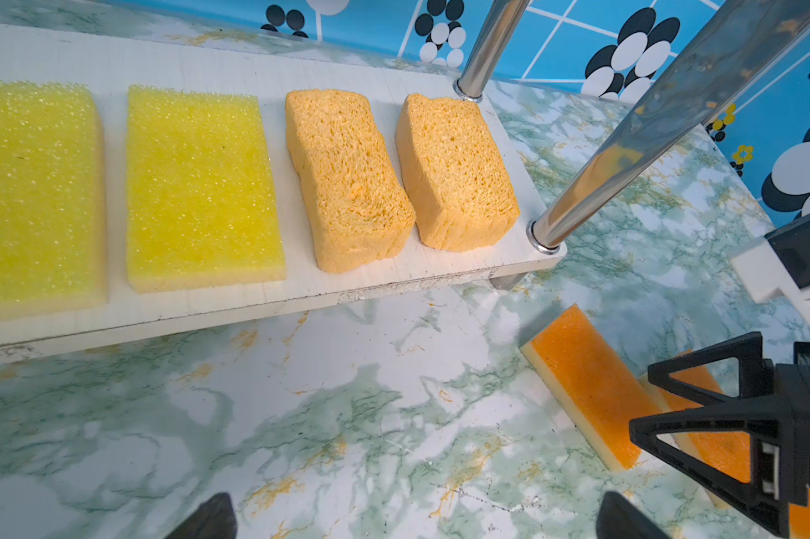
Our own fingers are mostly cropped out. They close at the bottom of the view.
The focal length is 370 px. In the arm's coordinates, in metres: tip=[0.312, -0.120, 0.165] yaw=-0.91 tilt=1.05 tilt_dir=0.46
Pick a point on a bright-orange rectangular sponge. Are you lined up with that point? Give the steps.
Bright-orange rectangular sponge: pixel (581, 369)
Going straight down, the gripper lands at: (324, 530)
Gap right in the picture ≈ 0.196 m
Gap up in the picture ≈ 0.107 m
Picture right, in the arm's axes = (cos(yaw), sin(yaw)) = (cos(-0.91), sin(-0.91)) = (0.614, -0.790)
Picture up, in the arm's axes = (-sin(yaw), cos(yaw)) = (0.790, 0.614)
Move = gap right × picture right + gap up × picture up = 0.196 × (0.614, -0.790) + 0.107 × (0.790, 0.614) = (0.205, -0.089) m
Target = tip + move = (0.312, -0.120) + (0.205, -0.089) = (0.517, -0.209) m
Length of the move = √(0.205² + (-0.089)²) = 0.223 m
Lined up (within 0.02 m)? 0.223 ≥ 0.02, so no
